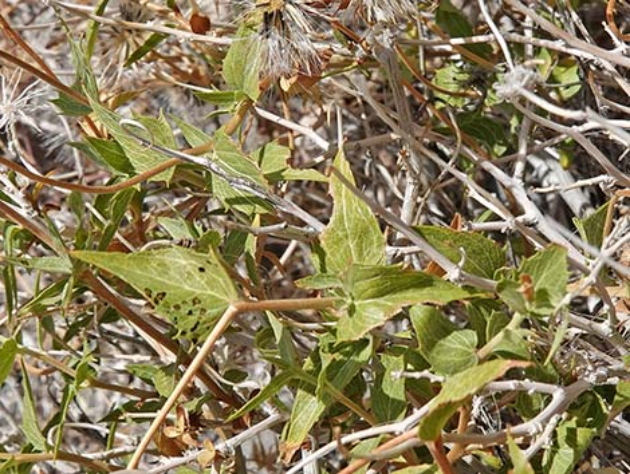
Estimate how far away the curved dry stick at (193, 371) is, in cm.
33.2
